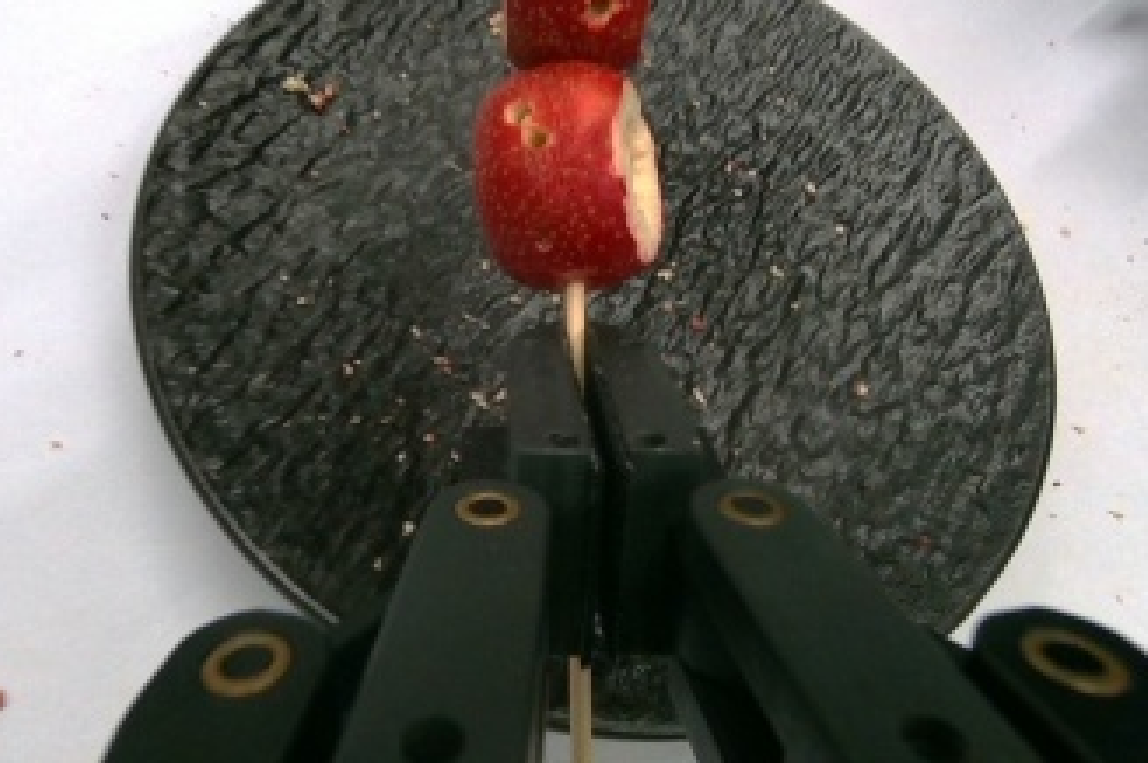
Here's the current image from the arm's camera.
**Question:** Does the left side of the frame lie nearer to the black plate @ x=838, y=313 than the right side does?
Options: yes | no
**Answer:** no

**Question:** Could the gripper sweep through the whole left half of the photo and hit the part of the black plate @ x=838, y=313?
Options: yes | no
**Answer:** no

